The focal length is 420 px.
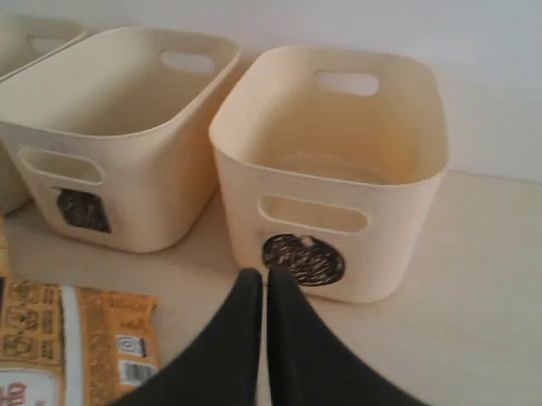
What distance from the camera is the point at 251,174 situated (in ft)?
0.940

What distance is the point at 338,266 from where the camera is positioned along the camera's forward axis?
1.076 feet

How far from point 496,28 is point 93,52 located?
0.428 m

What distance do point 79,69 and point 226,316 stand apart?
1.505 feet

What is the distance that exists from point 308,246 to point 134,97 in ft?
1.134

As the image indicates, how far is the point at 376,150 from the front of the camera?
499 millimetres

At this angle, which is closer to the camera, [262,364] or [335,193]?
[262,364]

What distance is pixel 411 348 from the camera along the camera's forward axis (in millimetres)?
331

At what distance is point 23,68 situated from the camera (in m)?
0.405

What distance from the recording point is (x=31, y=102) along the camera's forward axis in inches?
16.21

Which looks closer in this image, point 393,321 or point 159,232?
point 393,321

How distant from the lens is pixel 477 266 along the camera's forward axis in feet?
1.310

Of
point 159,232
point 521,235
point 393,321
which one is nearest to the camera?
point 393,321

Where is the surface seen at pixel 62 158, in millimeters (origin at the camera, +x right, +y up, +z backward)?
(-188, 25, -382)

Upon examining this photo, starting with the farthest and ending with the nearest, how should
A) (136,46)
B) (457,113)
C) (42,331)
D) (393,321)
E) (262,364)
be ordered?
(136,46)
(457,113)
(393,321)
(42,331)
(262,364)

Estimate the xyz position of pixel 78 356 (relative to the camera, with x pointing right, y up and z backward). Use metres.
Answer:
(-0.112, -0.100, -0.247)

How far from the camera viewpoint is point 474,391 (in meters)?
0.304

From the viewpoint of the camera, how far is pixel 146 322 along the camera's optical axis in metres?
0.308

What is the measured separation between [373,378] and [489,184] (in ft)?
1.636

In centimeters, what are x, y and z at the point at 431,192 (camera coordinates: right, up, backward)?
(11.0, -0.5, -28.5)

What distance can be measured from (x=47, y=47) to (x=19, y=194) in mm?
234

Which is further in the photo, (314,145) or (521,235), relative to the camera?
(314,145)

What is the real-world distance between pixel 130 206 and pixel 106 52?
0.235 m
